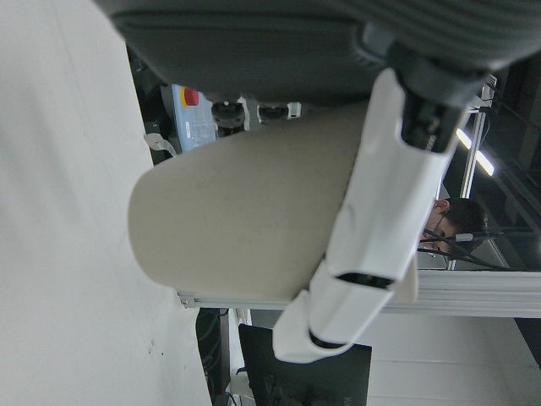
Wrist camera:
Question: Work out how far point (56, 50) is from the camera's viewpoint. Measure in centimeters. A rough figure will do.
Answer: 34 cm.

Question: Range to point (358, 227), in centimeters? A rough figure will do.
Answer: 8 cm.

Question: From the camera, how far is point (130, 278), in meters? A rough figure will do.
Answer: 0.47 m.

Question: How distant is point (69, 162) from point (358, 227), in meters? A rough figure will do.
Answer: 0.35 m.

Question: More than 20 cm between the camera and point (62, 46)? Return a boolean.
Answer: True

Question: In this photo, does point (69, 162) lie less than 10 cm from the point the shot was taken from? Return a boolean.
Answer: False

